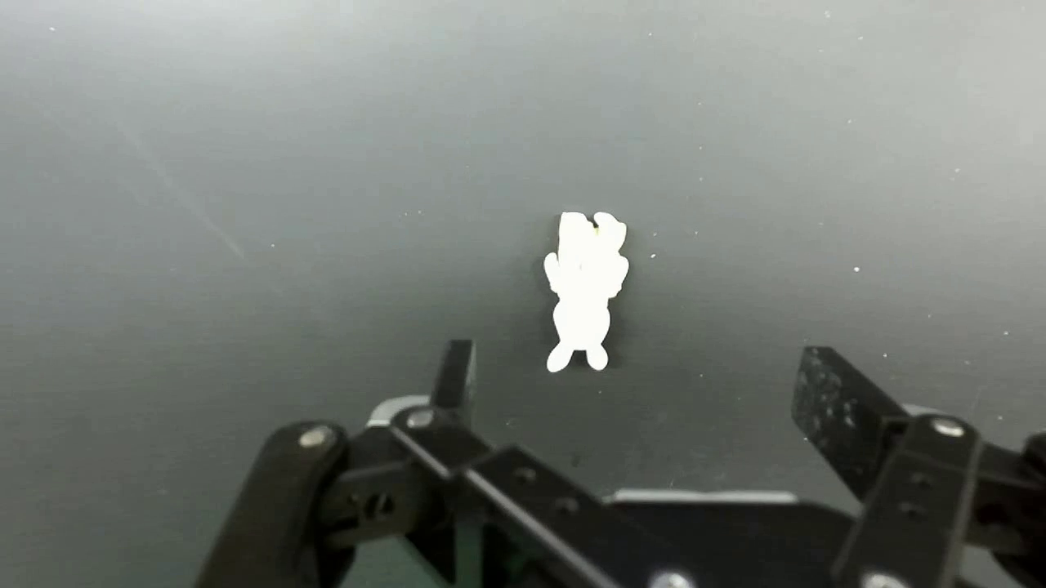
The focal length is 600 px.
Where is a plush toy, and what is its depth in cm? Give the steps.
Position in the image: (582, 285)
Edges: (585, 214), (590, 367)
Size in the image = √((590 - 585)² + (367 - 214)²) = 153 px
Real size ≈ 9.8 cm
Depth = focal length · real size / size in the image = 600 · 9.8 / 153 = 38.4 cm
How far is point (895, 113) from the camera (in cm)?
33.7
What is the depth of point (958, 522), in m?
0.084
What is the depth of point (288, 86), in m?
0.351
